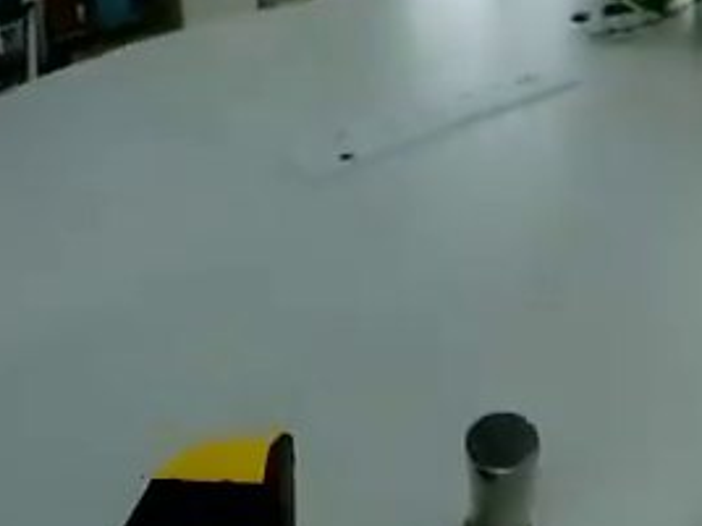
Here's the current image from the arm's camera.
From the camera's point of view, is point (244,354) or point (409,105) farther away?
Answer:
point (409,105)
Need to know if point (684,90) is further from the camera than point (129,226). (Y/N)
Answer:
Y
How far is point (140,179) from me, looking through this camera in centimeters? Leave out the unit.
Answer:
42.1
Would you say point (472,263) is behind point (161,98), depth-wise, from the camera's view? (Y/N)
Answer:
N
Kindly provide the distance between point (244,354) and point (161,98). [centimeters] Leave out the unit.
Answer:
40.5
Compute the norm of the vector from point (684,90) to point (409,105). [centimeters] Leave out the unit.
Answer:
28.6
